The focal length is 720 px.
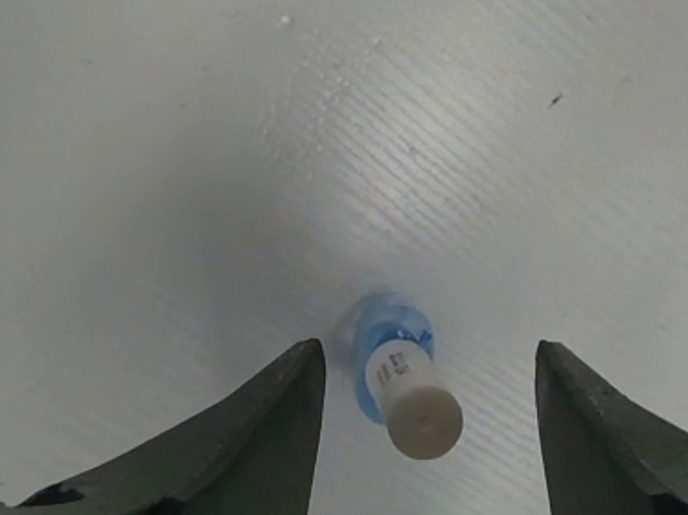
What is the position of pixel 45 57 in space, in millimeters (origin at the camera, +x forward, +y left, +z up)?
(209, 81, 54)

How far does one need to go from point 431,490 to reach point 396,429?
3.55 inches

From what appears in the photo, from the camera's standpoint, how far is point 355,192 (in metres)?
0.215

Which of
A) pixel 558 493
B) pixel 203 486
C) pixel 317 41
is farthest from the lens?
pixel 317 41

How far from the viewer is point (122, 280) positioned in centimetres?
21.4

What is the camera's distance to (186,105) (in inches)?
8.32

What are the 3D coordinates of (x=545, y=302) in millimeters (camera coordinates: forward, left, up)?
(220, -63, -14)

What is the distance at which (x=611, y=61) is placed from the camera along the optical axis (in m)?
0.216

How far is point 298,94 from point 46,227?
7.9 cm

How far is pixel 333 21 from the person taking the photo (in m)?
0.212

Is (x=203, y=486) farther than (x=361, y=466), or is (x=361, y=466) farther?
(x=361, y=466)

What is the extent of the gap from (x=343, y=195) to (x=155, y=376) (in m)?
0.075

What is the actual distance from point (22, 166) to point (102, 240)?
2.9 cm

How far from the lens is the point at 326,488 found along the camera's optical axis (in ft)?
0.724

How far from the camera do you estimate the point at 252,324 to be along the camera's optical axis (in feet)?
0.710

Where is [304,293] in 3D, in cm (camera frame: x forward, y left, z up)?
(21.6, 1.1, -1.1)

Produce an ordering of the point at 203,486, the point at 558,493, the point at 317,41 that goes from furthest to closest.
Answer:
1. the point at 317,41
2. the point at 558,493
3. the point at 203,486

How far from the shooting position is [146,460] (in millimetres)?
90

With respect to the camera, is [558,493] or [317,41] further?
[317,41]

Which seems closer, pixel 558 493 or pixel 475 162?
pixel 558 493

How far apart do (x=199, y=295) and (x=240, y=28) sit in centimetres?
7.7

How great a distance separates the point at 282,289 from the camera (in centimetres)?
21.6

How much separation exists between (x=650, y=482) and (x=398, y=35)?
166mm
